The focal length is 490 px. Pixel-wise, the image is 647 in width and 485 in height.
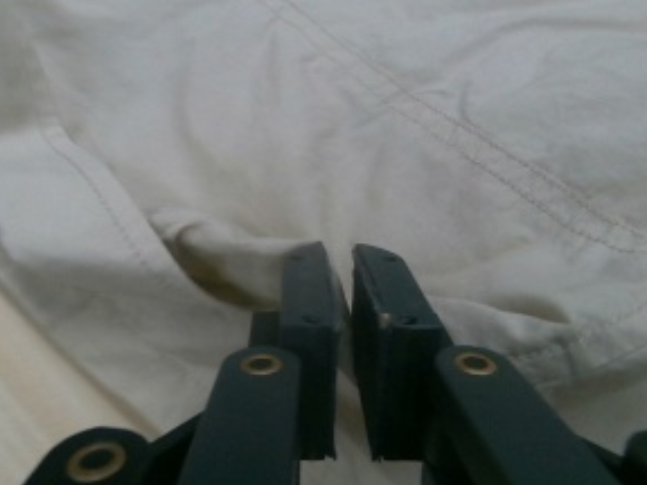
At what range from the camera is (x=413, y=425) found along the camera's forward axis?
77 mm

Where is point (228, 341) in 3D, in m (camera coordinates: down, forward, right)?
(0.027, 0.132, -0.026)

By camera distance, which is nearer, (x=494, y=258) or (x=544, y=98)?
(x=494, y=258)

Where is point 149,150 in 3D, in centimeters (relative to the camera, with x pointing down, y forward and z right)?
(-3.3, 17.5, -6.3)

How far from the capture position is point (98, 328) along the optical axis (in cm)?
12.9

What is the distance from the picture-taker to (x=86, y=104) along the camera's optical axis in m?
0.186

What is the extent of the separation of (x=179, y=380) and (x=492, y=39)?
0.177 meters

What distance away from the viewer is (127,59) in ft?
0.645

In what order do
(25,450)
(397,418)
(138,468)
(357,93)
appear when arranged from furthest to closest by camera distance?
(357,93) → (25,450) → (397,418) → (138,468)

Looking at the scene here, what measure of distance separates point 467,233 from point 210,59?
0.122 m

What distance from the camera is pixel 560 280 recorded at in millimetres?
144

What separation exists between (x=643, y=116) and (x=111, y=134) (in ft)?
0.640

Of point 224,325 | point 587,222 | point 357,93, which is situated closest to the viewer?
point 224,325

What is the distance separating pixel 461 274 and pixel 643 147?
0.288 feet

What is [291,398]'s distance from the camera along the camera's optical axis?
6.1 centimetres

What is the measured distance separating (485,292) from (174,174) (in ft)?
0.356

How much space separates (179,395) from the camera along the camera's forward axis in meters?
0.118

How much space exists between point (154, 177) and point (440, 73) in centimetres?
11.5

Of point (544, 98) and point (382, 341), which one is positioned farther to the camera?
point (544, 98)

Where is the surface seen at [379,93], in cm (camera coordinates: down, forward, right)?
(-5.6, 18.7, 2.1)

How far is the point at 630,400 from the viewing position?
122 millimetres

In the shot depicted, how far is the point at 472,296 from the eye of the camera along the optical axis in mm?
142

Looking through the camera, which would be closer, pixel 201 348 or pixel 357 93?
pixel 201 348
